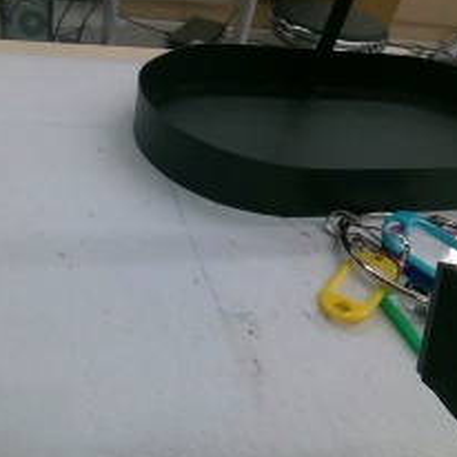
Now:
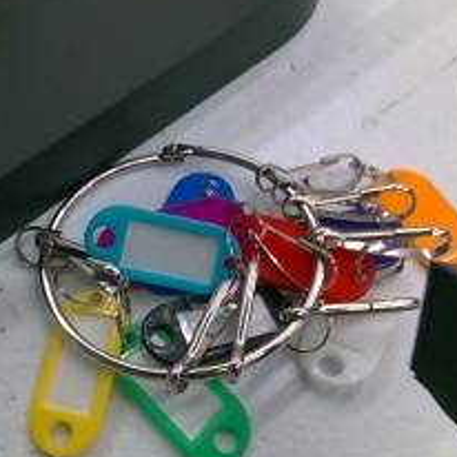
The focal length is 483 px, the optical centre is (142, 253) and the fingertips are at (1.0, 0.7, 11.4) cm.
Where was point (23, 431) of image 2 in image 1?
[313, 300]
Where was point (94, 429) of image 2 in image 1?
[364, 313]
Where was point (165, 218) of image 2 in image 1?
[441, 233]
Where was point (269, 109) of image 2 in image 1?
out of view
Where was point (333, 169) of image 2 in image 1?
out of view
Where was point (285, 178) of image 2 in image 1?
out of view
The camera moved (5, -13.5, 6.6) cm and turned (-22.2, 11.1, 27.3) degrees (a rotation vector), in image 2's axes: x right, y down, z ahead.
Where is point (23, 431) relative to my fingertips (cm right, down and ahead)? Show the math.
Same point in image 1: (313, 300)
Lens distortion: small
Without the rotation = (313, 300) rotated by (22.2, -11.1, -27.3) degrees = (181, 53)
Disparity in y = 53 − 431 = -378 px
Pixels from centre = 53 − 253 = -200 px
Depth = (focal length × move down − pixels from centre × move ahead) / disparity = (483 × (-13.5) − (-200) × 6.6) / (-378) = (-6520.5 − (-1320)) / (-378) = -5200.5 / (-378) = 13.8 cm
Right of the camera = (x − centre x) × depth / focal length = (23 − 142) × 13.8 / 483 = -3.4 cm
Down from the camera = (y − centre y) × depth / focal length = (431 − 253) × 13.8 / 483 = 5.1 cm
Offset = (right, down, depth) − fingertips = (-3.4, 5.1, 13.8) − (1.0, 0.7, 11.4) = (-4.4, 4.4, 2.4) cm
Between the fingers? no
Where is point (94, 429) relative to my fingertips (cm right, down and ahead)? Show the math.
Same point in image 1: (364, 313)
Lens distortion: small
Without the rotation = (364, 313) rotated by (22.2, -11.1, -27.3) degrees = (230, 43)
Disparity in y = 43 − 429 = -386 px
Pixels from centre = 43 − 253 = -210 px
Depth = (focal length × move down − pixels from centre × move ahead) / disparity = (483 × (-13.5) − (-210) × 6.6) / (-386) = (-6520.5 − (-1386)) / (-386) = -5134.5 / (-386) = 13.3 cm
Right of the camera = (x − centre x) × depth / focal length = (94 − 142) × 13.3 / 483 = -1.3 cm
Down from the camera = (y − centre y) × depth / focal length = (429 − 253) × 13.3 / 483 = 4.8 cm
Offset = (right, down, depth) − fingertips = (-1.3, 4.8, 13.3) − (1.0, 0.7, 11.4) = (-2.3, 4.1, 1.9) cm
Between the fingers? no
